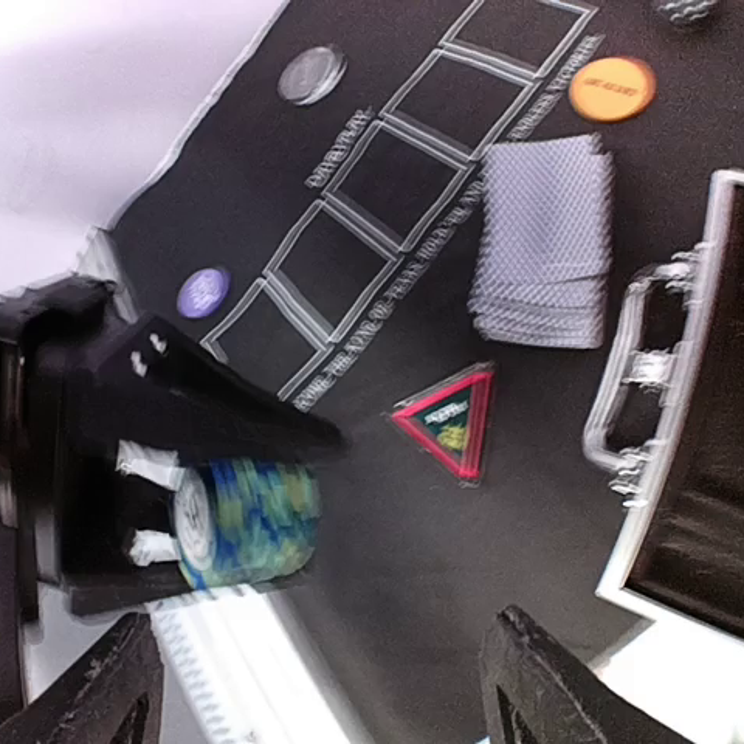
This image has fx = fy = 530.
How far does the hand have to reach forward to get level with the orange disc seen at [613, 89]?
It's 23.9 cm.
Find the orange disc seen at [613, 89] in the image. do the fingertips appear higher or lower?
In the image, the fingertips appear lower than the orange disc seen at [613, 89].
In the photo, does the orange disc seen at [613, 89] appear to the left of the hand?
no
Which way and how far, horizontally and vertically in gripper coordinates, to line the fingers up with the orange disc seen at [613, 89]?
It's 18.1 cm to the right and 13.3 cm up.
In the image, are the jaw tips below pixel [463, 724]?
No.
